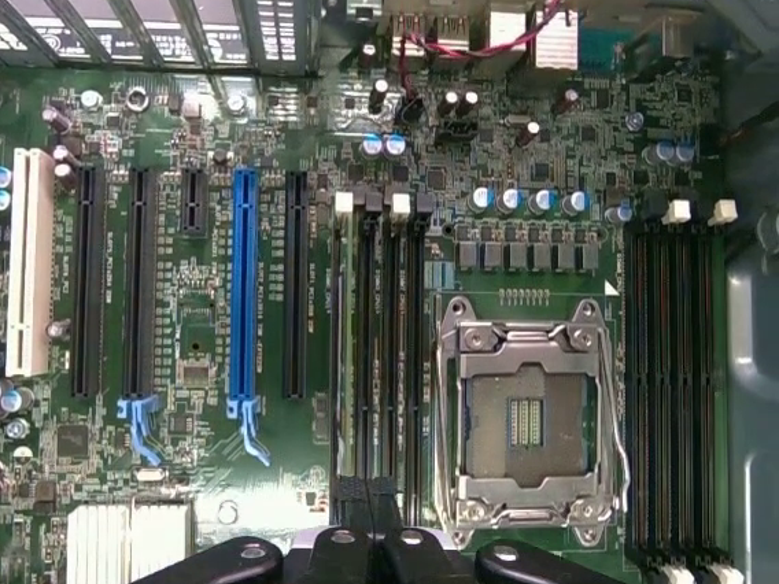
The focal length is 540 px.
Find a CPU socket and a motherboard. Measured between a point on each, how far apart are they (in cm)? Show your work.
CPU socket: at (534, 454), depth ≈ 22.3 cm
Motherboard: at (283, 287), depth ≈ 22.2 cm
Gap across the image ≈ 12.5 cm
Depth gap = 22.3 − 22.2 = 0.1 cm
Straight-line distance = √(gap across the image² + depth gap²) = √(12.5² + 0.1²) = 12.5 cm
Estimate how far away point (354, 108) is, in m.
0.228
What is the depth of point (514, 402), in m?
0.224
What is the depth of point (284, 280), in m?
0.221
